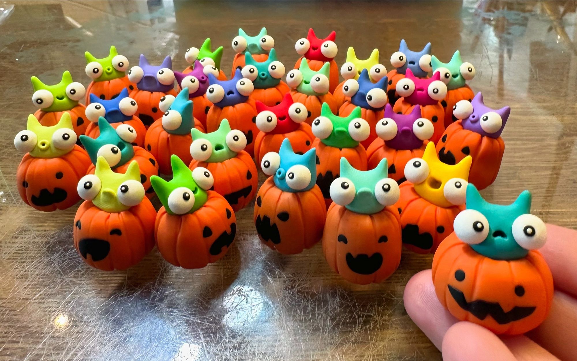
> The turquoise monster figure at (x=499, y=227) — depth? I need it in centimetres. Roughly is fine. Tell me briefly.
18 centimetres, roughly.
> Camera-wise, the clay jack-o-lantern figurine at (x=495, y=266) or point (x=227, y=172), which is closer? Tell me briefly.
It looks like the clay jack-o-lantern figurine at (x=495, y=266) is nearer.
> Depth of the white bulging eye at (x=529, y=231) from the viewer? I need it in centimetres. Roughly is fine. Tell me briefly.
It's 17 centimetres away.
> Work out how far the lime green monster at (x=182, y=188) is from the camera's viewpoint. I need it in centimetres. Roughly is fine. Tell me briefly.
Its depth is about 21 centimetres.
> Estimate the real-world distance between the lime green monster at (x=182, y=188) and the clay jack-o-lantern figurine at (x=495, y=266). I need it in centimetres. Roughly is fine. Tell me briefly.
I get 10 centimetres.
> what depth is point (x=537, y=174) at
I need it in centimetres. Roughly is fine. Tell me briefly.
Maybe 28 centimetres.
